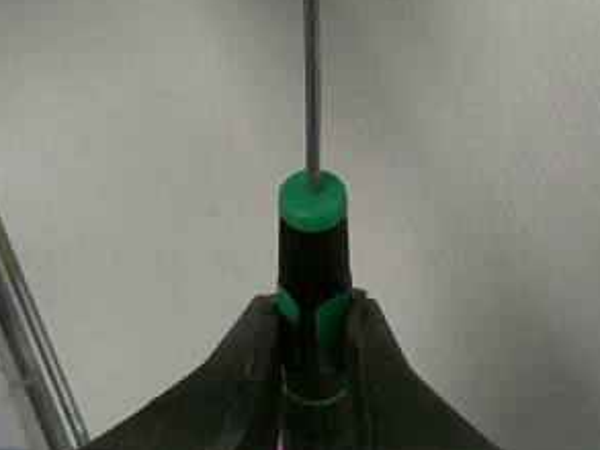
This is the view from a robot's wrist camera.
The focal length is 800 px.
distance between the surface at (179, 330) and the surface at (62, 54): 15.4 cm
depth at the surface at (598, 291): 27.3 cm
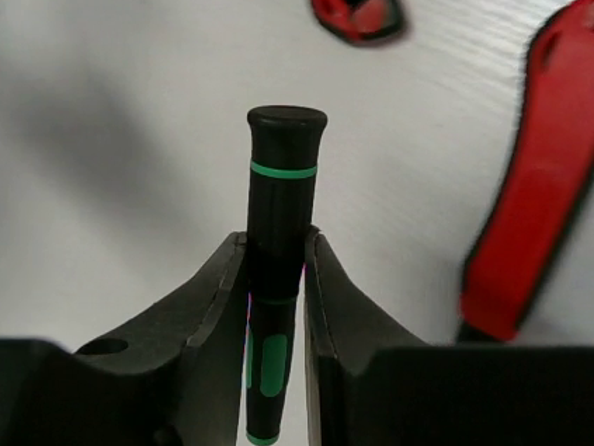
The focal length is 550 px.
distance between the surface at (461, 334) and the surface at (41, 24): 35.3 cm
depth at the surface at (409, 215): 25.6 cm
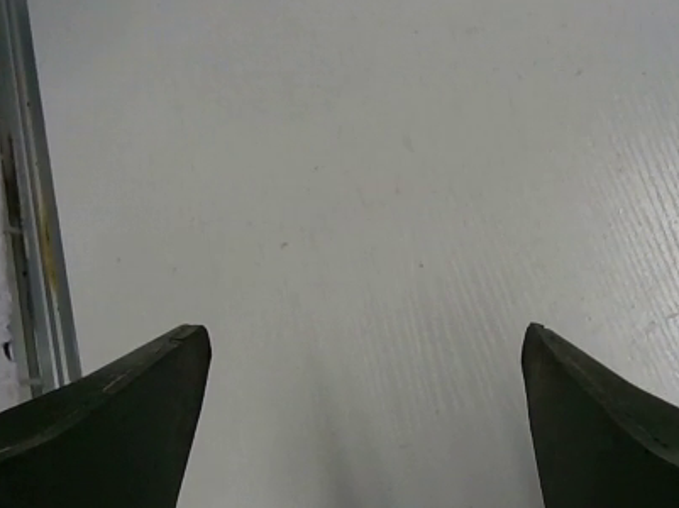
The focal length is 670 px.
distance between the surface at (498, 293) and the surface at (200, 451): 16.3 cm
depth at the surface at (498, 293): 28.2 cm
